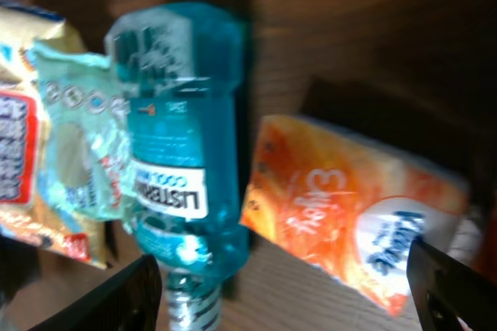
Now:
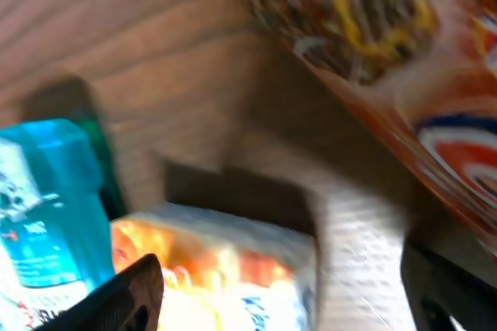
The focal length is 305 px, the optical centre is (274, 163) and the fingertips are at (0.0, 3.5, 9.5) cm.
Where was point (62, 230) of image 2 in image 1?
[200, 116]
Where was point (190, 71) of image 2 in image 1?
out of view
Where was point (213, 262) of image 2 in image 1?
[374, 173]
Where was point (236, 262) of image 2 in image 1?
[400, 178]
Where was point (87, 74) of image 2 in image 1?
out of view
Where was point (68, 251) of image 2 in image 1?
[199, 138]
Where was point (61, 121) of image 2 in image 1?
[221, 12]
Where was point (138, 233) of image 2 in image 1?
[291, 131]
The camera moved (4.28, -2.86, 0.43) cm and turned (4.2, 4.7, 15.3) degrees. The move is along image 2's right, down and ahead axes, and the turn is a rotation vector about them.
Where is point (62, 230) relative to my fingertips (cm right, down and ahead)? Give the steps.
Same point in image 1: (200, 116)
Lens distortion: small
Without the rotation = (200, 116) rotated by (-4.2, -4.7, -15.3) degrees = (167, 162)
Parallax in x = 167 - 62 = 105 px
Pixels from centre = 167 - 274 = -107 px
Depth = (focal length * move right - pixels from centre * move ahead) / parallax = (305 * 4.28 - (-107) * 0.43) / 105 = (1305.4 - (-46.01)) / 105 = 1351.41 / 105 = 12.9 cm
Right of the camera: about -9.1 cm
Down from the camera: about 2.9 cm
From the fingertips = (right, down, depth) - fingertips = (-9.1, 2.9, 12.9) - (0.0, 3.5, 9.5) = (-9.1, -0.6, 3.4) cm
Between the fingers? no
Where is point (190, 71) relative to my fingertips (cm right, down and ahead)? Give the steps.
Same point in image 1: out of view, so can't triangulate
Estimated depth: about 10.8 cm
Right of the camera = (x - centre x) * depth / focal length = (190 - 274) * 10.8 / 305 = -3.0 cm
Down from the camera = (y - centre y) * depth / focal length = (71 - 163) * 10.8 / 305 = -3.3 cm
From the fingertips = (right, down, depth) - fingertips = (-3.0, -3.3, 10.8) - (0.0, 3.5, 9.5) = (-3.0, -6.8, 1.3) cm
Between the fingers? no
